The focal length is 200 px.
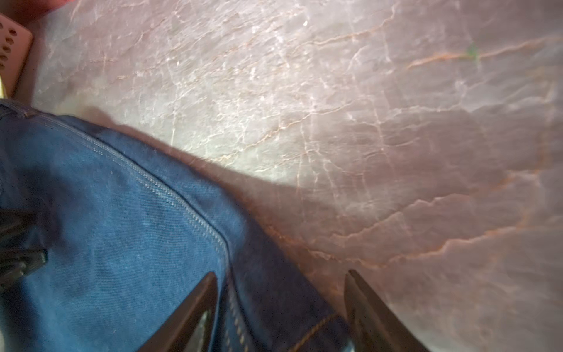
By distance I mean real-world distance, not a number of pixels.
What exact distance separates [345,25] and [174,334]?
18.2 centimetres

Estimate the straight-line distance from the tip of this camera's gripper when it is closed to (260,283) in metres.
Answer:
0.01

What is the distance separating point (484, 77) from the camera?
10.5 cm

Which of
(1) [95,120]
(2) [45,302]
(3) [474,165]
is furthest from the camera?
(1) [95,120]

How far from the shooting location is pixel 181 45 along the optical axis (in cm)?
20.3

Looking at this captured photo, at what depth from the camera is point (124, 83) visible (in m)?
0.23

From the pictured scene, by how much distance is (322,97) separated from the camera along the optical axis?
13.7 cm

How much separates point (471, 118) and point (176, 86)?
22.9 cm

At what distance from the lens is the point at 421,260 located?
0.10 m

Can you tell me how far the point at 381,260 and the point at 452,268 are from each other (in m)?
0.03

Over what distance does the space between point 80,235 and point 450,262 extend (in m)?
0.28

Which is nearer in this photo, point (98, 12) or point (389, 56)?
point (389, 56)

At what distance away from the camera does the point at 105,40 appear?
10.41 inches

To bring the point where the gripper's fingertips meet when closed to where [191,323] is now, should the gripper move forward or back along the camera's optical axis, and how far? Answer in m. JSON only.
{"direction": "back", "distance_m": 0.028}

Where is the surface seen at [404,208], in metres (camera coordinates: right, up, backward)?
(0.070, -0.019, -0.109)

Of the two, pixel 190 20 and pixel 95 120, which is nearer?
pixel 190 20

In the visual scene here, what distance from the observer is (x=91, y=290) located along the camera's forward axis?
0.16 meters

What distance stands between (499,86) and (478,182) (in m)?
0.05

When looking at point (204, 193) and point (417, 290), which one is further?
point (204, 193)

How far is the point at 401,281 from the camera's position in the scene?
0.342ft

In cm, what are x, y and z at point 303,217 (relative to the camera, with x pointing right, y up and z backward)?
(1.7, -2.8, -12.9)

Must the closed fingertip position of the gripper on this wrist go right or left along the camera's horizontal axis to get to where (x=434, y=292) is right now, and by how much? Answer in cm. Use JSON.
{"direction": "right", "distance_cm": 7.9}

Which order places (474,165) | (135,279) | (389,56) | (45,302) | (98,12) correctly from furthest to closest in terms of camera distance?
(98,12)
(45,302)
(135,279)
(389,56)
(474,165)

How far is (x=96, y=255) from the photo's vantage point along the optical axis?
0.17 metres

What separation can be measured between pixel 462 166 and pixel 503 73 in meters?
0.05

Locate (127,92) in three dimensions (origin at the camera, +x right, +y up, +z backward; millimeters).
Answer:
(-172, 84, -225)

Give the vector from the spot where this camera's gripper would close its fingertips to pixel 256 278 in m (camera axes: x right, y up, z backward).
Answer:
(-0.010, -0.003, -0.010)
